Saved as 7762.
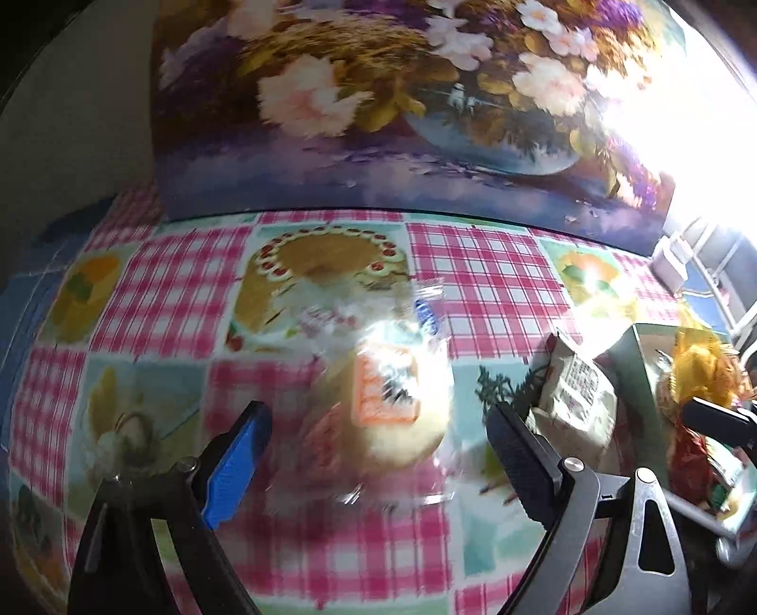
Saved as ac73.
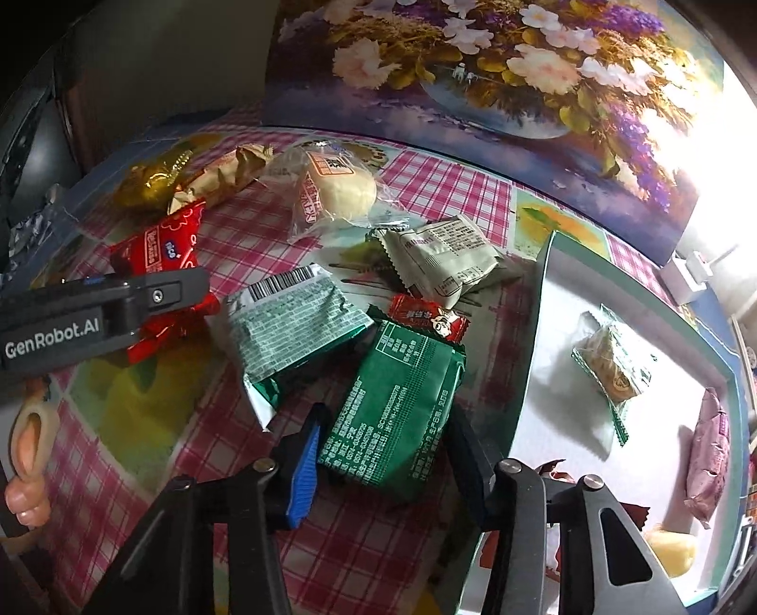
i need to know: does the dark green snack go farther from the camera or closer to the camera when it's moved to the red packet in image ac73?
farther
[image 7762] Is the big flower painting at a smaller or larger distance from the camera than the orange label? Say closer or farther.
farther
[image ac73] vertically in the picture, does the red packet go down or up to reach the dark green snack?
down
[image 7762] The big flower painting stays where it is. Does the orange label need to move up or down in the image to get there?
up
